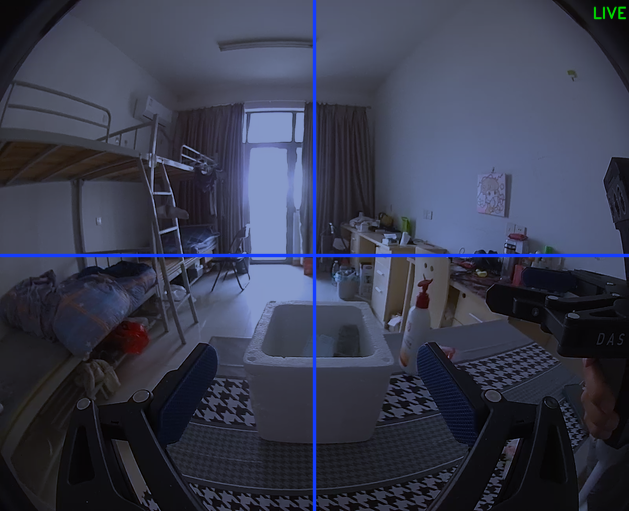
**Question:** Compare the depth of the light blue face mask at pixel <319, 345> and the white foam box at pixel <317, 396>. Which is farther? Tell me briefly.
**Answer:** The light blue face mask is further.

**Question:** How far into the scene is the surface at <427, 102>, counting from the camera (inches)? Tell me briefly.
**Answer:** It's 72.9 inches away.

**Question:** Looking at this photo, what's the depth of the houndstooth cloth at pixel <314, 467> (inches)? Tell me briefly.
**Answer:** Estimated at 9.9 inches.

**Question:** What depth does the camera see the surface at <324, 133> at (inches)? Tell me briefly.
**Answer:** Looks like 132.3 inches.

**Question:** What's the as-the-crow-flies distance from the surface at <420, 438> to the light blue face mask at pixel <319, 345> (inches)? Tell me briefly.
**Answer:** Estimated: 8.9 inches.

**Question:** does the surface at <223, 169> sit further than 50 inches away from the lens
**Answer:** Yes

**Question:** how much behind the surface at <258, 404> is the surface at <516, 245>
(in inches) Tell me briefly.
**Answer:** My estimate is 31.2 inches.

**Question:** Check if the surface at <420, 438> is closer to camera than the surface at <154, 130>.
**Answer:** Yes

